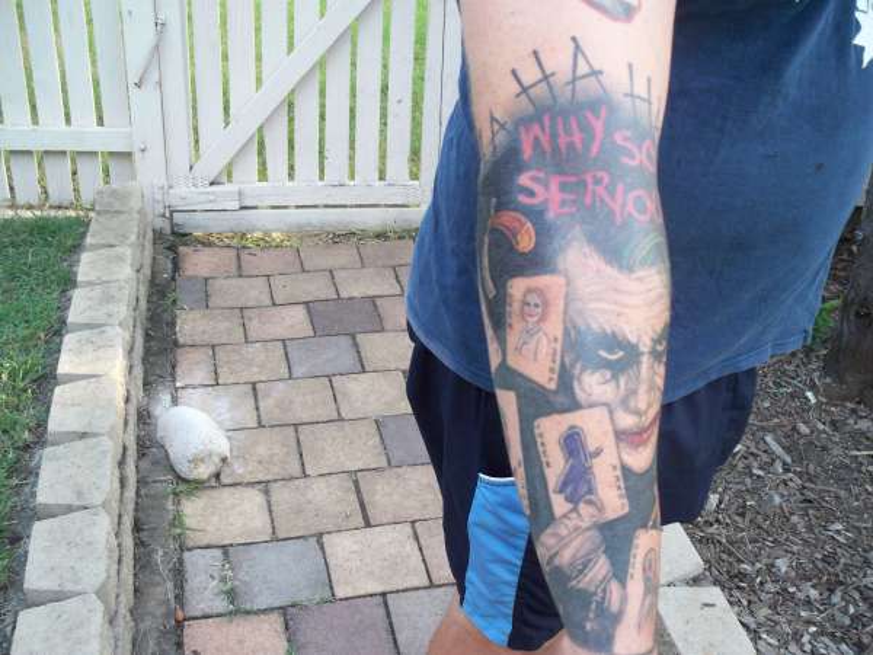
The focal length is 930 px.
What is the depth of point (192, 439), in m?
2.065
